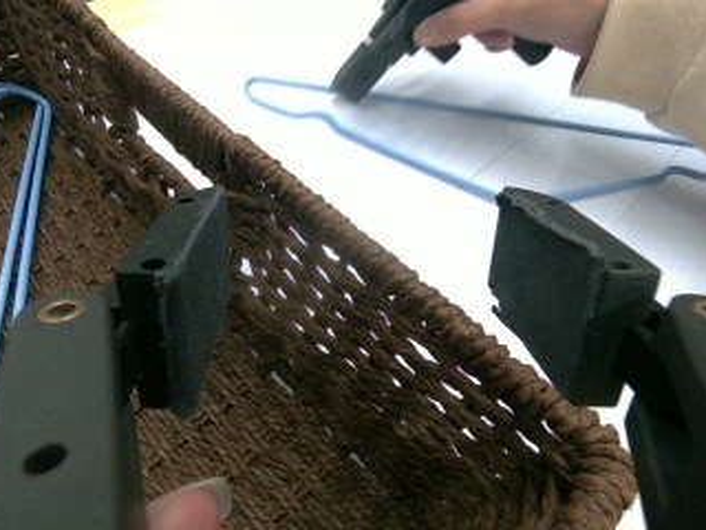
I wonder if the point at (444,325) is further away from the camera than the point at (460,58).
No
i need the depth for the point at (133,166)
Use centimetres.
~23.4 centimeters
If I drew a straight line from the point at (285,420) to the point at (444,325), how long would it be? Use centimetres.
~11.9 centimeters
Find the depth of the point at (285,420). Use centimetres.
~21.8 centimeters
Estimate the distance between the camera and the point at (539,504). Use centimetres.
~11.8 centimeters
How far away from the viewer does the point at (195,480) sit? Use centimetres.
~19.7 centimeters
